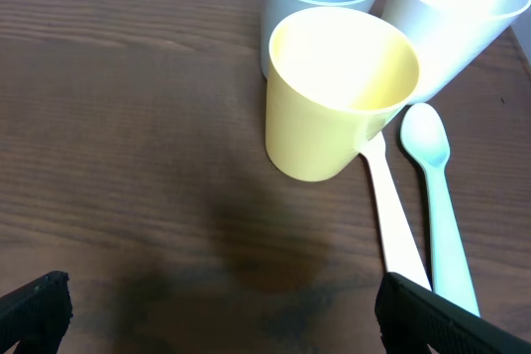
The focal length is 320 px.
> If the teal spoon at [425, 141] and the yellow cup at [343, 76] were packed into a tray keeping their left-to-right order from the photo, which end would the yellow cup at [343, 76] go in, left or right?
left
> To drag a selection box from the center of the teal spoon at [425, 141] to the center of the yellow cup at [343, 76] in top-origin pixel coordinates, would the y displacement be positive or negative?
negative
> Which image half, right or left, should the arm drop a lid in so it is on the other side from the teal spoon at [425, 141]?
left
